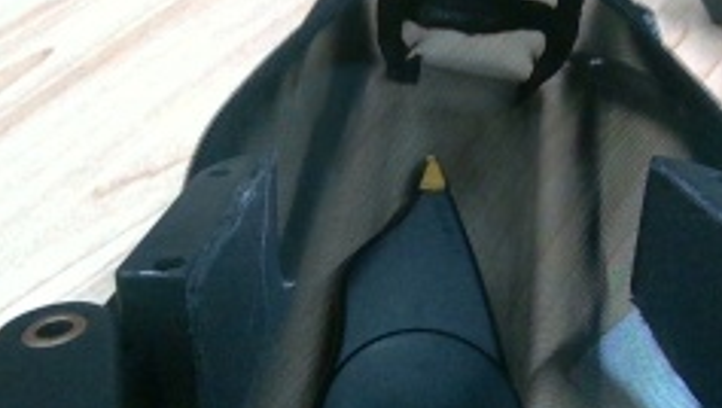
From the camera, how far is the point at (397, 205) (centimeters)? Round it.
19 centimeters
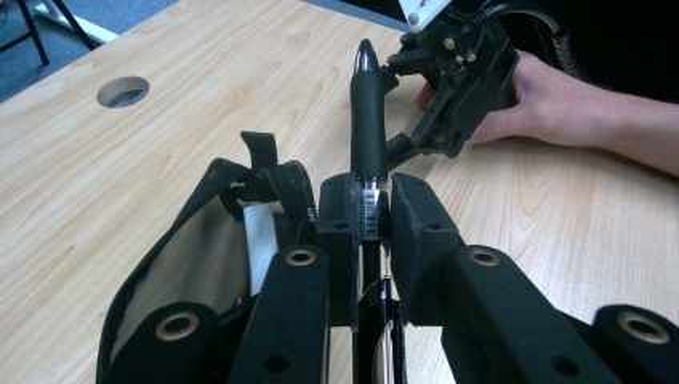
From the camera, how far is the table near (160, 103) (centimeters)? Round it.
34 centimeters
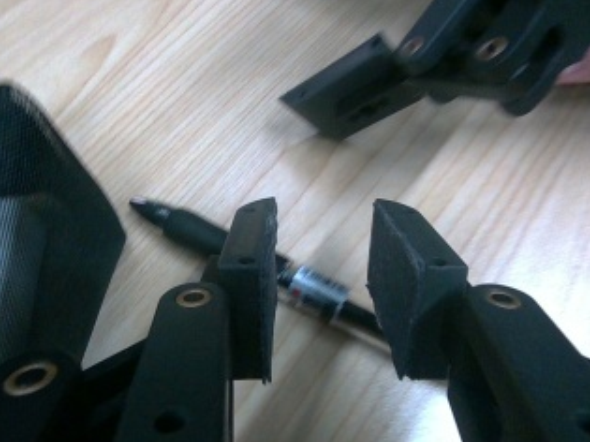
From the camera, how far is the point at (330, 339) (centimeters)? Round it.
12 centimeters
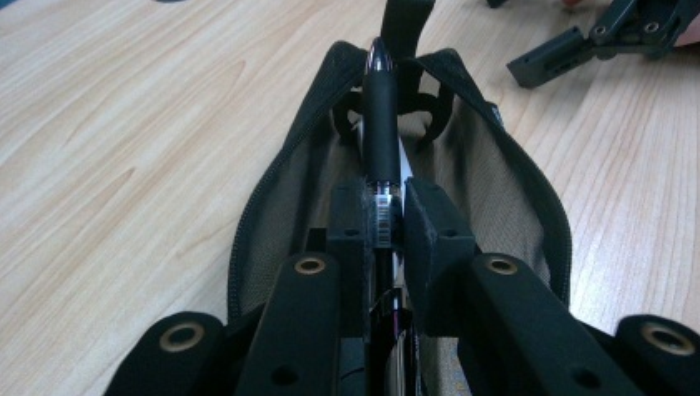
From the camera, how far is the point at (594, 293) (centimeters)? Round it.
17 centimeters
